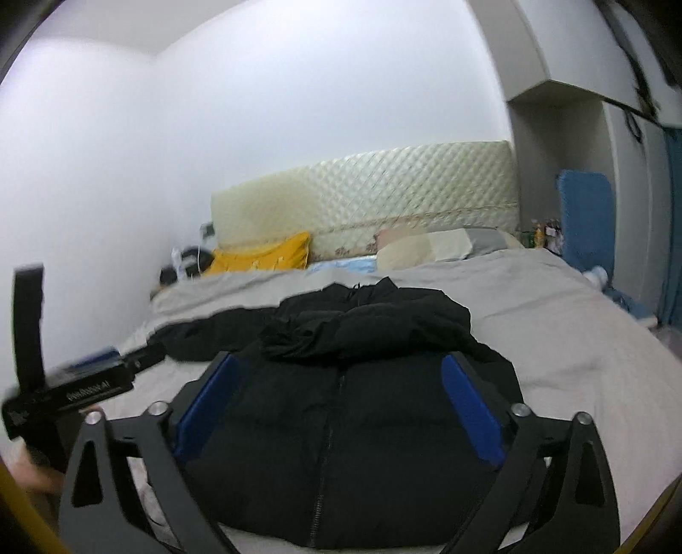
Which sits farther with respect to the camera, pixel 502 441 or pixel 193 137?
pixel 193 137

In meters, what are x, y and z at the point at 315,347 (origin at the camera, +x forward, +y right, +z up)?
(0.432, -0.041, -0.114)

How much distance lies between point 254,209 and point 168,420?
4.649 feet

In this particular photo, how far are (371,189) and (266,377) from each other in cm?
103.2

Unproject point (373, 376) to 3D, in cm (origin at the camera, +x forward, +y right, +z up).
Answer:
(38.7, 5.2, -15.1)

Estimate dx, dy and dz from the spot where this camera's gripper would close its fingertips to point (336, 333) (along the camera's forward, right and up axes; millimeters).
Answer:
(301, -6, -52)

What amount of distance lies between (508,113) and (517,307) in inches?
41.29

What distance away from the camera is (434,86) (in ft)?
3.281

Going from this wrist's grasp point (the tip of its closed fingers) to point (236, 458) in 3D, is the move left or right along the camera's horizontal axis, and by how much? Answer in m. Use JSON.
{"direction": "left", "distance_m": 0.133}

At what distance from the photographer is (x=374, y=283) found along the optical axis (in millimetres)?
871

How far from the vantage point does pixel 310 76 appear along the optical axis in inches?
43.08

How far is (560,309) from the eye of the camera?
47.2 cm

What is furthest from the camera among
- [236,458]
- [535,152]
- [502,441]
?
[535,152]

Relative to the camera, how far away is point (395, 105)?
1.085m

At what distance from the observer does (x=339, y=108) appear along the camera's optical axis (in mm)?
1143

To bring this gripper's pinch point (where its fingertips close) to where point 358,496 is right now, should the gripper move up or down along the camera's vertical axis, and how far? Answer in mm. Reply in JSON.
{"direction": "down", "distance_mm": 187}

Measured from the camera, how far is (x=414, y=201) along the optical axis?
3.852 ft

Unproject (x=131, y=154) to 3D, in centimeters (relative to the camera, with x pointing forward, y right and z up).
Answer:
(114.8, -136.7, 82.8)

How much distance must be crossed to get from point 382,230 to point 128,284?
1.492 meters

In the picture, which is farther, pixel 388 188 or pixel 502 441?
pixel 388 188

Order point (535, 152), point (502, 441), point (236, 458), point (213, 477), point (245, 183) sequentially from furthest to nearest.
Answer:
point (245, 183), point (535, 152), point (236, 458), point (213, 477), point (502, 441)

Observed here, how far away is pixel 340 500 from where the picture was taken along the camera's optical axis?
0.645 feet

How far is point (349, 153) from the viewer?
1221 mm

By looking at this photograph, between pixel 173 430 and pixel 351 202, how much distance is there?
4.152 ft

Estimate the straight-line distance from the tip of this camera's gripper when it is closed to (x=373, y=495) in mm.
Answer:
200

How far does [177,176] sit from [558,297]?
6.862 ft
